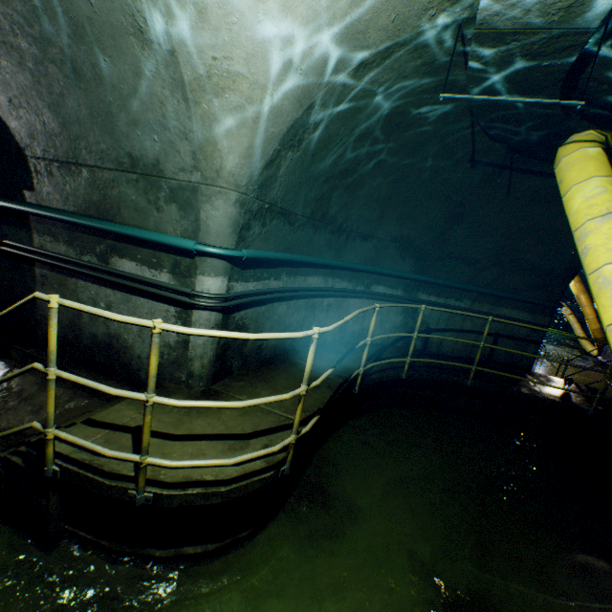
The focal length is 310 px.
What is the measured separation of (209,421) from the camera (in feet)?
9.98

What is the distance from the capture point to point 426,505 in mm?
3840

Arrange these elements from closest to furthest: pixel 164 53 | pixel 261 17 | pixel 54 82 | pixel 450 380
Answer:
pixel 261 17, pixel 164 53, pixel 54 82, pixel 450 380

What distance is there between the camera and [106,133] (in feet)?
10.2

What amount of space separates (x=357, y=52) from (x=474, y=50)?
1017mm

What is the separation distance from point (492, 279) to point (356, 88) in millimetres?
5320

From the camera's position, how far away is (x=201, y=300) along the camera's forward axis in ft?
10.8

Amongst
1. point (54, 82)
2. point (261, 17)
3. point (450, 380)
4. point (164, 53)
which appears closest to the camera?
point (261, 17)

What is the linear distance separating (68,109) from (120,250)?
1.45 m

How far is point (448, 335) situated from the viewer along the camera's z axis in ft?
23.1

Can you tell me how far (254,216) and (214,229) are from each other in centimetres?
56

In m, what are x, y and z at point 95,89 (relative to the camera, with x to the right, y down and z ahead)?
(-1.98, -2.04, 2.88)

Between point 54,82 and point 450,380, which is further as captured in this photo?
point 450,380

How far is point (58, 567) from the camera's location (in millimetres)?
2346

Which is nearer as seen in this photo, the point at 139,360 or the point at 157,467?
the point at 157,467

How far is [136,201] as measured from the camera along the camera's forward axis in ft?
10.9

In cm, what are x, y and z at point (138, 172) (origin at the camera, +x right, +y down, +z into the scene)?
(-175, -139, 319)

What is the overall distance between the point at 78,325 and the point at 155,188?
216 cm

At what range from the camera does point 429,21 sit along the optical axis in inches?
96.3

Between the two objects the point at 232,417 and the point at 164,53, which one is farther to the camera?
the point at 232,417

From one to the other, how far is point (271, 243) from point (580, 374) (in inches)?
516

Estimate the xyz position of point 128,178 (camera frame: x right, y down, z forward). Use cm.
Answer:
(-189, -136, 326)

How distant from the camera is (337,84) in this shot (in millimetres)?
2850
